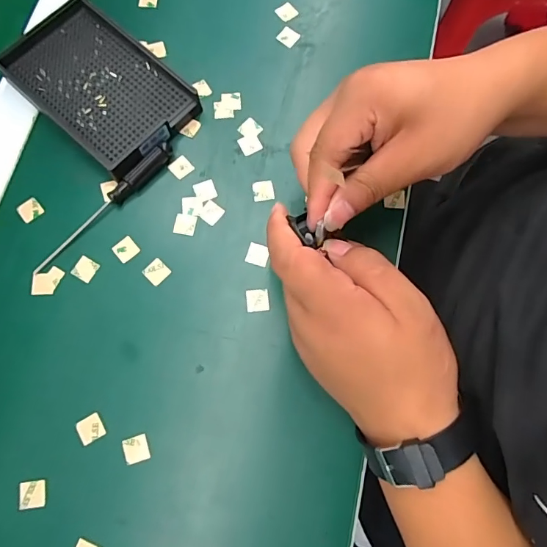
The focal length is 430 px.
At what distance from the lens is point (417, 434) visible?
9.06 inches

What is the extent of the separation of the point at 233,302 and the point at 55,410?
0.137m

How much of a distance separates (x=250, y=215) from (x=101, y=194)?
0.113 metres

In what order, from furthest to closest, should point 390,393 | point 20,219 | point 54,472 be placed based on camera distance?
point 20,219
point 54,472
point 390,393

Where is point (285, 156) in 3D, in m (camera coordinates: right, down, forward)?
(0.010, -0.092, 0.332)

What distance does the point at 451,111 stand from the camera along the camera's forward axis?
0.760 ft

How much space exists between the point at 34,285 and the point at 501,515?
0.321 meters

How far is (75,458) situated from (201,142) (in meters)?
0.239

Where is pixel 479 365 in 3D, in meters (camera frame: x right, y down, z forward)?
(0.124, 0.055, 0.264)

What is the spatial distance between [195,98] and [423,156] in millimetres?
180

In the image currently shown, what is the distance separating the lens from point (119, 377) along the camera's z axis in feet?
0.962

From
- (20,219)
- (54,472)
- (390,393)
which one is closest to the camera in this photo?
(390,393)

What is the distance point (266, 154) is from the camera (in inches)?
13.02

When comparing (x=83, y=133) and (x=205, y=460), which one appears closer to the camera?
(x=205, y=460)

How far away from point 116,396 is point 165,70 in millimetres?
244

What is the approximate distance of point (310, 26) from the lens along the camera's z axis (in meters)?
0.359

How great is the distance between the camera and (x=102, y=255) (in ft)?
1.017

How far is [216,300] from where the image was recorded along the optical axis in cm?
30.7

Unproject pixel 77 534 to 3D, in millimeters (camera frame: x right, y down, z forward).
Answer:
(-121, 161, 272)

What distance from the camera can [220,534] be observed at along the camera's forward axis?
10.84 inches

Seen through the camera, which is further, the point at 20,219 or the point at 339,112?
the point at 20,219

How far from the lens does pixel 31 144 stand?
0.328 meters

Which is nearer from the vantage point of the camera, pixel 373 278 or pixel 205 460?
pixel 373 278
